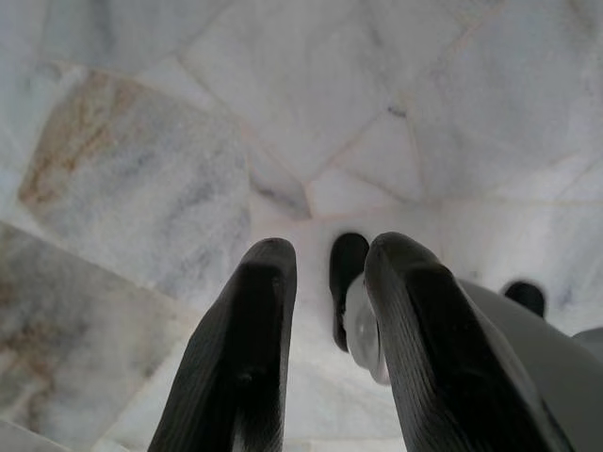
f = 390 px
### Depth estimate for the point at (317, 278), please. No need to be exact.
I'd say 66 cm.

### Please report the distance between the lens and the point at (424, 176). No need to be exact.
It's 65 cm away.

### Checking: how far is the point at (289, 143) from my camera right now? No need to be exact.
66 cm.

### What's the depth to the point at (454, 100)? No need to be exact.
65 cm or so.

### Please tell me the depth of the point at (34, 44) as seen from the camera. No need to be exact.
Approximately 67 cm.

